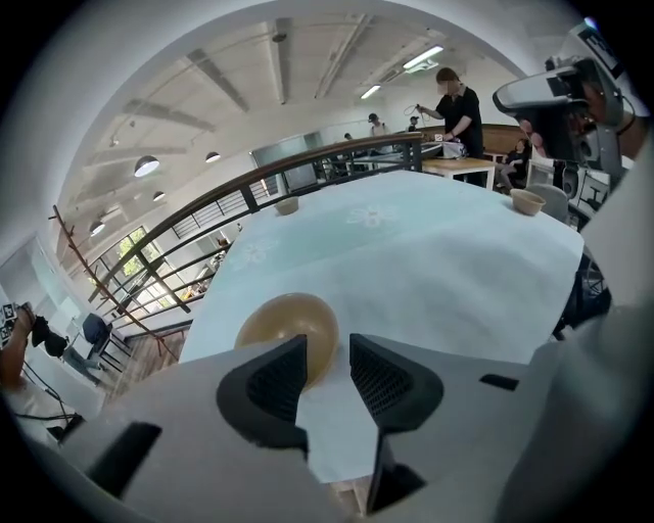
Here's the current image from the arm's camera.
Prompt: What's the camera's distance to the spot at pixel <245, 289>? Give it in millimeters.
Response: 299 mm

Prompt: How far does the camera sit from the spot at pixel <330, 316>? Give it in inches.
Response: 6.3 in

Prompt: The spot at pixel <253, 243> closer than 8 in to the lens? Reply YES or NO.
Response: NO

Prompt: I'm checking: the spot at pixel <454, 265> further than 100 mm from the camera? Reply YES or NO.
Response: YES

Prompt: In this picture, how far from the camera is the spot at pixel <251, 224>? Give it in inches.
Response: 26.5 in

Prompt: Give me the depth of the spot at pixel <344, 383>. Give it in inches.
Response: 5.3 in

